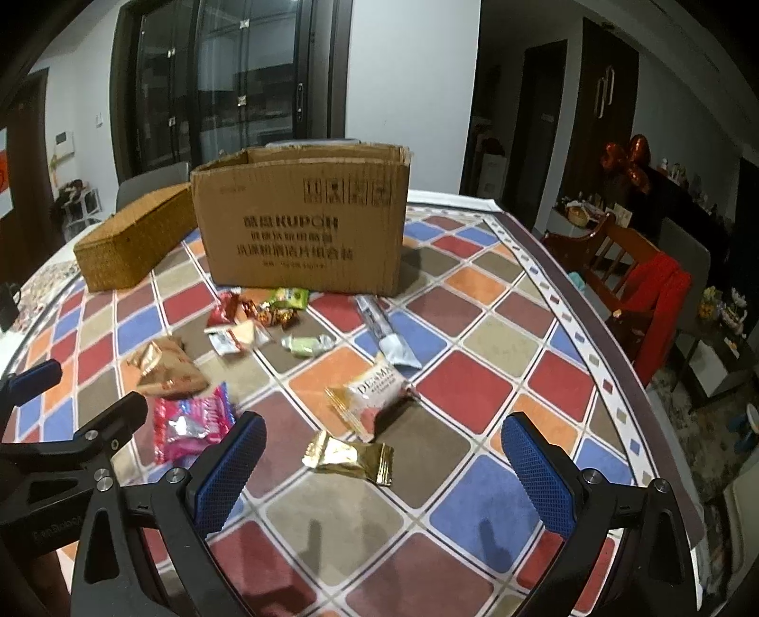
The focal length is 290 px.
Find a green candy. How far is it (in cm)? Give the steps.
Location: (306, 343)
Endpoints: (283, 347), (334, 345)
Size in pixels = √((334 - 283)² + (347 - 345)²) = 51 px
Physical size ≈ 4.8 cm
Depth = focal length · physical size / size in pixels = 290 · 4.8 / 51 = 27.3 cm
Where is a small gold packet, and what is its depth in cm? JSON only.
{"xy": [351, 458], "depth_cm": 18.2}
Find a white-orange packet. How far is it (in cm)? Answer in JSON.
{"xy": [370, 398], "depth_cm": 20.1}
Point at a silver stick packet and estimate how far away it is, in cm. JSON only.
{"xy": [387, 329], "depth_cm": 26.8}
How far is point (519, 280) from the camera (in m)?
0.387
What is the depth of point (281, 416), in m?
0.211
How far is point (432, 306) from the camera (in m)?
0.326
